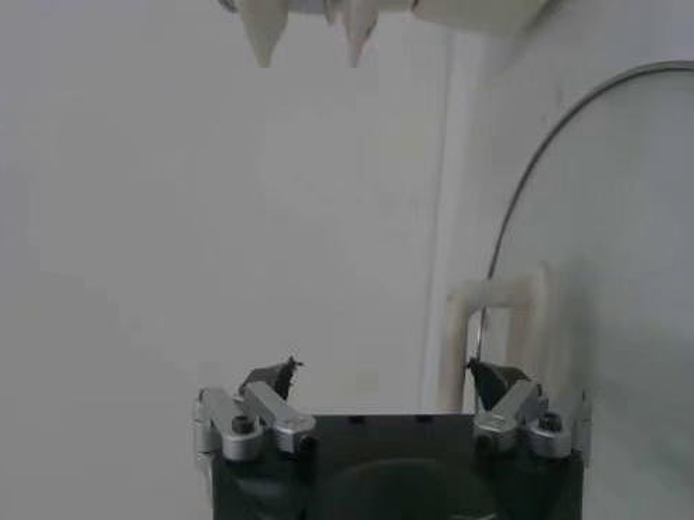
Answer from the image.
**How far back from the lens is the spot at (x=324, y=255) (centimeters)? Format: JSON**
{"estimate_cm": 56.7}

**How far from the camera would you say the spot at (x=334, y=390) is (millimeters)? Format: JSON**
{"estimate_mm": 575}

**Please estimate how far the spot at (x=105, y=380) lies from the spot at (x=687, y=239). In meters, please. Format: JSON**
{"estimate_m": 0.569}

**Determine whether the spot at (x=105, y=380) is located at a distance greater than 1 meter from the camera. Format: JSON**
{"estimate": false}

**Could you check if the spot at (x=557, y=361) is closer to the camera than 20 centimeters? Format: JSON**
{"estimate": false}

